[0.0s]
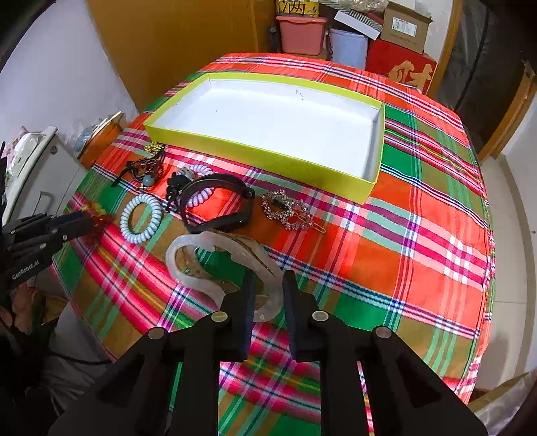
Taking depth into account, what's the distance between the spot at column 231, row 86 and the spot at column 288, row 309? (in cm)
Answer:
33
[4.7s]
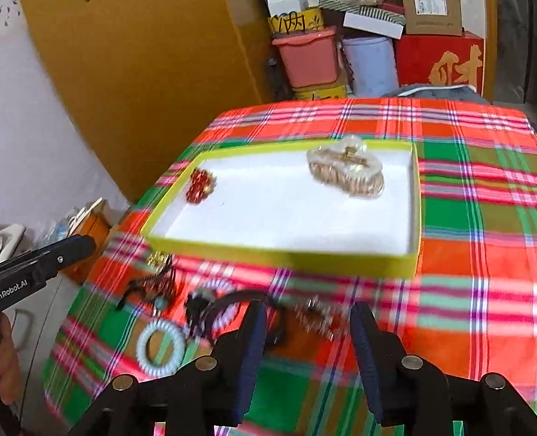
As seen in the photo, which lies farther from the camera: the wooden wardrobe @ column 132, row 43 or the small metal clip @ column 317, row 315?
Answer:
wooden wardrobe
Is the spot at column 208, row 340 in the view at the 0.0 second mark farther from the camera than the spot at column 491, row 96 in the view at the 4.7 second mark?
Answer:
No
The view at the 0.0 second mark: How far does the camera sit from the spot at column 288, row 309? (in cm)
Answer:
9
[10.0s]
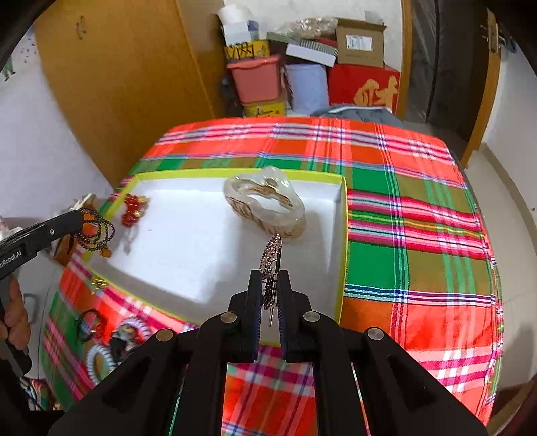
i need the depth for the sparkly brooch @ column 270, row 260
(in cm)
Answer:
14
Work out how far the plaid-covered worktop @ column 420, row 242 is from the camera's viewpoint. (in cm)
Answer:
16
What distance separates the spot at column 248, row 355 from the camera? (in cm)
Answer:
6
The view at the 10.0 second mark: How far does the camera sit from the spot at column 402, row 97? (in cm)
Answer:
81
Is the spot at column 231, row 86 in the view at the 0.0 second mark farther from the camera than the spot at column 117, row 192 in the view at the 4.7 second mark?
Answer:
No
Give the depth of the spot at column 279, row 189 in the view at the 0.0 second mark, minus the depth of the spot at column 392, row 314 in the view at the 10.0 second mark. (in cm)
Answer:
6
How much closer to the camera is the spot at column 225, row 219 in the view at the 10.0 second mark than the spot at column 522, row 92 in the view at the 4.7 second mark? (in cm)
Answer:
87
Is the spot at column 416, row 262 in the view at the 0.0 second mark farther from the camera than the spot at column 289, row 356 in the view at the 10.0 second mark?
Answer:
Yes
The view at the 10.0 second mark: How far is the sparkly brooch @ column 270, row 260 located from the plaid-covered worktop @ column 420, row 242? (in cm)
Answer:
15
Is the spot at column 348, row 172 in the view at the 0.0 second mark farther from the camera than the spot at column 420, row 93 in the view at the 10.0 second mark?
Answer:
No
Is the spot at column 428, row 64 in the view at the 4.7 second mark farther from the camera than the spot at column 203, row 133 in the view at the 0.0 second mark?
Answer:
Yes
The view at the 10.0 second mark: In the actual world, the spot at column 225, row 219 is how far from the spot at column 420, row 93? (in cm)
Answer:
173
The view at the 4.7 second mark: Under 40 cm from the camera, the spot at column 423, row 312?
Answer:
Yes
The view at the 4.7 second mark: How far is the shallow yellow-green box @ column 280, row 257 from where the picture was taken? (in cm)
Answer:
23
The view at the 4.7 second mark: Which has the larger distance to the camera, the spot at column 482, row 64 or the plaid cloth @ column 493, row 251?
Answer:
spot at column 482, row 64
